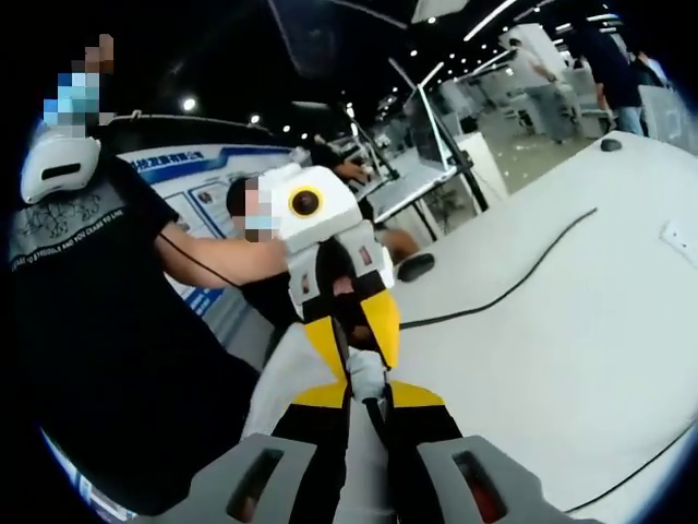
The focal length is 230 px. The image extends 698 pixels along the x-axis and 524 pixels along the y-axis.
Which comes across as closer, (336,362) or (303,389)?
(336,362)

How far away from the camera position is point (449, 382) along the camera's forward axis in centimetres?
28.5

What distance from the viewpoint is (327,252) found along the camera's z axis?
0.667 ft

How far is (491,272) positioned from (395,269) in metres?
0.29

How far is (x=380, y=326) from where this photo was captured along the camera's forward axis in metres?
0.15

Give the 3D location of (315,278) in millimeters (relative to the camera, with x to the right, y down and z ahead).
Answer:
(-35, 6, 180)

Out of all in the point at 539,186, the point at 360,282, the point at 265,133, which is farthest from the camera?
the point at 265,133

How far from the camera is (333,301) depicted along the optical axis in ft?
0.56

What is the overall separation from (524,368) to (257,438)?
1.003 feet

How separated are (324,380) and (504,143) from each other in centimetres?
458.2

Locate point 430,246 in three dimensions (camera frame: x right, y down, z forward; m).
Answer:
(0.197, -0.071, 0.625)

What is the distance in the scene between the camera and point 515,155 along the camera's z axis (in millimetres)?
2502

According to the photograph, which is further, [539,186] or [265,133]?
[265,133]

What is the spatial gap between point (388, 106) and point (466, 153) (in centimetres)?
437.7

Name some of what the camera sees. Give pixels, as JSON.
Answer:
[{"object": "cable", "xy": [376, 417]}]

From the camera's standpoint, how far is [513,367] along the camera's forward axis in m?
0.24

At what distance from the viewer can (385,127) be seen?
4032 millimetres

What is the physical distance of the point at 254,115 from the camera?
9.499ft
